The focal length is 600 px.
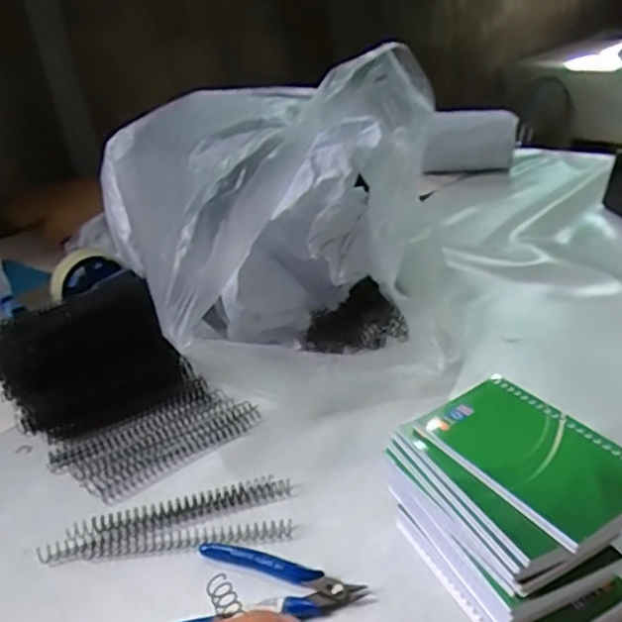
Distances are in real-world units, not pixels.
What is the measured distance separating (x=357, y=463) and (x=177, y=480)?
14.8 cm

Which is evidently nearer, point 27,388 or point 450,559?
point 450,559

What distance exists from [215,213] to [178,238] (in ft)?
0.12

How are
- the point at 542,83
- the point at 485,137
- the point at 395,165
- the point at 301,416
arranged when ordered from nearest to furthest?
the point at 301,416, the point at 395,165, the point at 485,137, the point at 542,83

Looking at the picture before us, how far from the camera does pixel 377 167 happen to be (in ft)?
2.05

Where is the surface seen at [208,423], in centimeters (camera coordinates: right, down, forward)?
(-9.6, 10.5, 55.9)

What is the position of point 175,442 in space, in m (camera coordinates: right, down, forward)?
(-0.122, 0.118, 0.538)

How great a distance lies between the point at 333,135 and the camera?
24.31 inches

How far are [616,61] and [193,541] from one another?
2.25 m

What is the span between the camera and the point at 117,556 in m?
0.44

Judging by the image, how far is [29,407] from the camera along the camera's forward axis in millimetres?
565

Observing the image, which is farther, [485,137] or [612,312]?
[485,137]

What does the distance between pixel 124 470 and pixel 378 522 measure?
222 millimetres

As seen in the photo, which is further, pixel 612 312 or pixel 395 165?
pixel 612 312

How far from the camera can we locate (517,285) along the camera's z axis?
0.73 meters

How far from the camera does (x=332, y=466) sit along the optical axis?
494 mm

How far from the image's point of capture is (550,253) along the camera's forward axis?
2.770 feet

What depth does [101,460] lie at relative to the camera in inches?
20.58

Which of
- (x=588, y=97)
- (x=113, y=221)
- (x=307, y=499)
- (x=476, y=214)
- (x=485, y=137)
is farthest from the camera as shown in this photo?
(x=588, y=97)

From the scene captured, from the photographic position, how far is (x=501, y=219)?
0.94 metres

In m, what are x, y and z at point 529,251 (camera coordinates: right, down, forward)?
(0.308, -0.085, 0.845)

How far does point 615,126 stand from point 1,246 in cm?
196.3

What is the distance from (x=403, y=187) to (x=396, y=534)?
1.128 feet
